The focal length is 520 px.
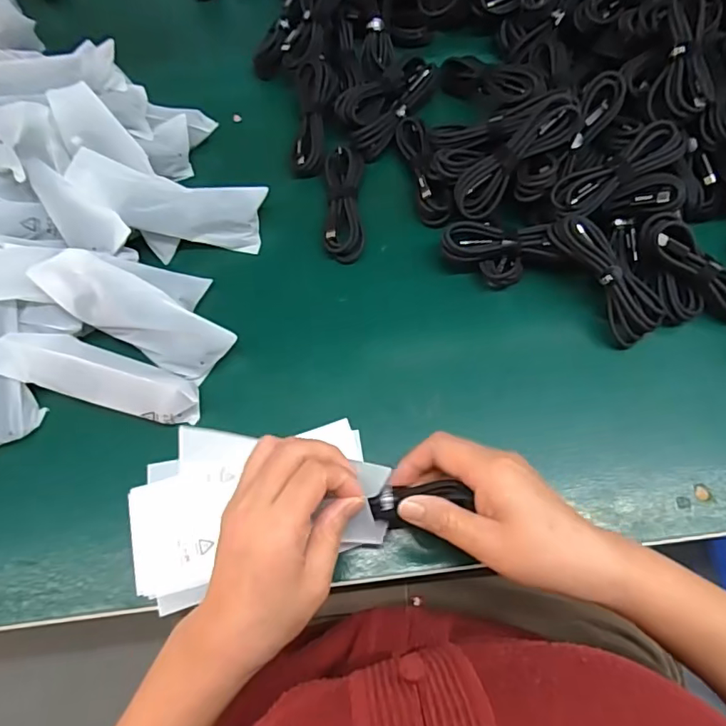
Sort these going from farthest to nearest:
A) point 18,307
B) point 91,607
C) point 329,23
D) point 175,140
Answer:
point 329,23 > point 175,140 > point 18,307 > point 91,607

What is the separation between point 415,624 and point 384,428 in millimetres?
137

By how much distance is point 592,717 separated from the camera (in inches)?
7.95

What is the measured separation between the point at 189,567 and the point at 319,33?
49.1cm

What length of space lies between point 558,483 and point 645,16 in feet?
1.304

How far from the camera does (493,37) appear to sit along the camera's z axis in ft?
1.770

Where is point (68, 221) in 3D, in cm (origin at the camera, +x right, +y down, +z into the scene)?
(-23.4, -11.3, 41.6)

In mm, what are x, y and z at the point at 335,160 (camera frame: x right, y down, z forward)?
(-25, -184, 475)

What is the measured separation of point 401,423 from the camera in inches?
15.88

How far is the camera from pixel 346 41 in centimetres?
51.7

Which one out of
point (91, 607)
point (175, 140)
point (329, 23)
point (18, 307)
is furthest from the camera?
point (329, 23)

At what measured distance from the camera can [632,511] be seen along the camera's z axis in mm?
372

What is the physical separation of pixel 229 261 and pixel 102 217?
0.103m

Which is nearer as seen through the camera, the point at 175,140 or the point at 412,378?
the point at 412,378

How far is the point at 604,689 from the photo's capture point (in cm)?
21.1

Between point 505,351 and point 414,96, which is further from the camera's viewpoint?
point 414,96

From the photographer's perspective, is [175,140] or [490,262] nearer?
[490,262]

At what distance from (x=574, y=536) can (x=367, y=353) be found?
0.684 ft

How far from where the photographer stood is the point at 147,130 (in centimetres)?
48.3

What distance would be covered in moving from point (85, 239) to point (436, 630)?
0.393 meters

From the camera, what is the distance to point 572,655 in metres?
0.229

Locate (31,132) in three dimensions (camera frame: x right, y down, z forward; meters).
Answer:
(-0.273, -0.190, 0.430)

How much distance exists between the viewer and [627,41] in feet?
1.547
